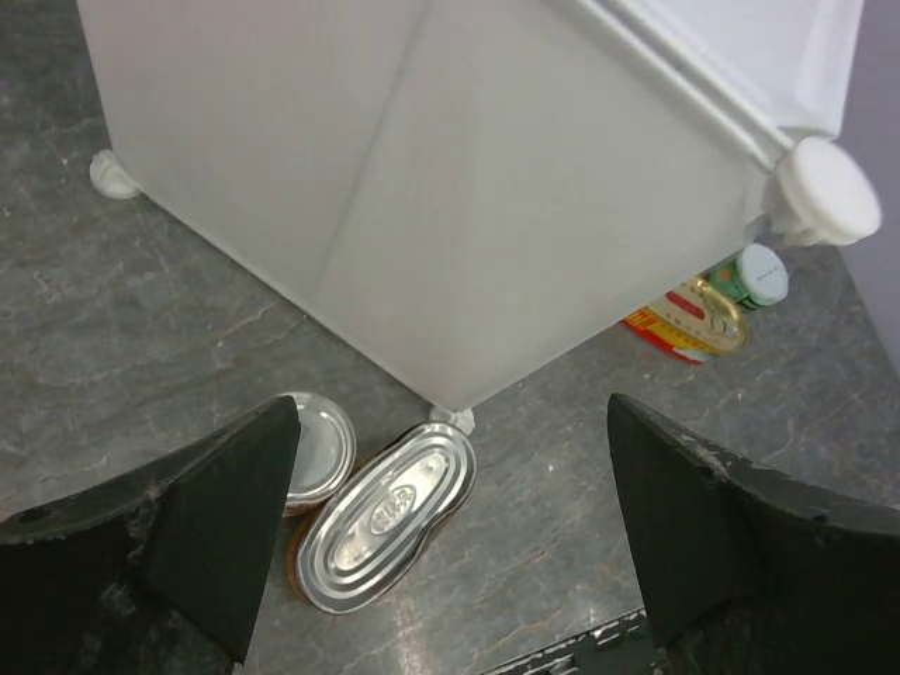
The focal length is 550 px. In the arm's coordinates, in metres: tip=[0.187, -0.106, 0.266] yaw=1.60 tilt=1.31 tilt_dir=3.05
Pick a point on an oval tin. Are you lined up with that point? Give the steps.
Oval tin: at (367, 535)
Going straight down, the gripper lands at: (322, 492)
Offset right in the picture ≈ 0.034 m
Offset up in the picture ≈ -0.021 m
Picture right, in the arm's axes = (cos(yaw), sin(yaw)) = (cos(1.60), sin(1.60)) = (-0.029, 1.000)
Picture up, in the arm's axes = (-sin(yaw), cos(yaw)) = (-1.000, -0.029)
Move = offset right × picture right + offset up × picture up = 0.034 × (-0.029, 1.000) + (-0.021) × (-1.000, -0.029) = (0.020, 0.035) m
Goal = tip + move = (0.187, -0.106) + (0.020, 0.035) = (0.207, -0.071) m
Length of the move = √(0.020² + 0.035²) = 0.040 m
Lined up (within 0.02 m)? 0.040 ≥ 0.02, so no
